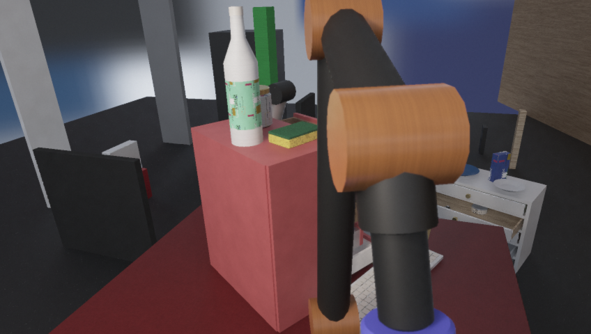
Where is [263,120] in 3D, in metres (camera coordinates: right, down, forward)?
(-0.083, -0.123, 1.010)

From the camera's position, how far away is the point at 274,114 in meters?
1.38

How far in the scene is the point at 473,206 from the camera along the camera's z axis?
219.0cm

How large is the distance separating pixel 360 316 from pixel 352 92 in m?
0.82

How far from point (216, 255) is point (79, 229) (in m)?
1.65

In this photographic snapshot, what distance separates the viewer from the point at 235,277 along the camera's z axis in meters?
1.08

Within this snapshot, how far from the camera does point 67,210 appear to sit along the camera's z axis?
2349 mm

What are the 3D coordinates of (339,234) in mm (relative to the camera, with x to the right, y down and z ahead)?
(71, 109, 627)

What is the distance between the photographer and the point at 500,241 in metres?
1.28

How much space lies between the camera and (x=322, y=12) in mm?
465

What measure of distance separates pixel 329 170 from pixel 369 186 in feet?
0.95

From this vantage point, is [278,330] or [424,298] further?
[278,330]

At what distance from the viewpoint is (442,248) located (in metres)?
1.26

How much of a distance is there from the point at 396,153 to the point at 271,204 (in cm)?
56.7

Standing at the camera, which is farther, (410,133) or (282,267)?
(282,267)

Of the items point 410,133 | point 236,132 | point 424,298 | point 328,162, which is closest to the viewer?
point 410,133

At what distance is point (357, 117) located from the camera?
0.879ft

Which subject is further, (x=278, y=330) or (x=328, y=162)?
(x=278, y=330)

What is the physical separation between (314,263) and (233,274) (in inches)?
10.41

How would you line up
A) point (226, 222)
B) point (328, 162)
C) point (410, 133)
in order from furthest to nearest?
1. point (226, 222)
2. point (328, 162)
3. point (410, 133)

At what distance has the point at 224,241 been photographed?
107.6cm

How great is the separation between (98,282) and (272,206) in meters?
1.80

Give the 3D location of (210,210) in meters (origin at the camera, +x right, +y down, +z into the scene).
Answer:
(-0.240, 0.123, 1.091)
